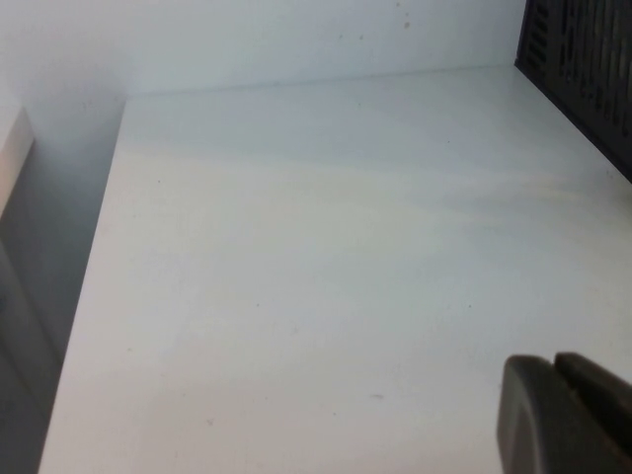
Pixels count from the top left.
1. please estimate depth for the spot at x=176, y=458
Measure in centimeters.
27.8 cm
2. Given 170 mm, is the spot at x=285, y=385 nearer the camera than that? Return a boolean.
false
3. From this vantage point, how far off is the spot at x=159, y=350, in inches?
12.9 in
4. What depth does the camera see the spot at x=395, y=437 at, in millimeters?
284 mm
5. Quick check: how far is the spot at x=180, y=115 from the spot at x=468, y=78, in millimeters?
278 mm
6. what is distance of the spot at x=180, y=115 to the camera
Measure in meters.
0.538 m
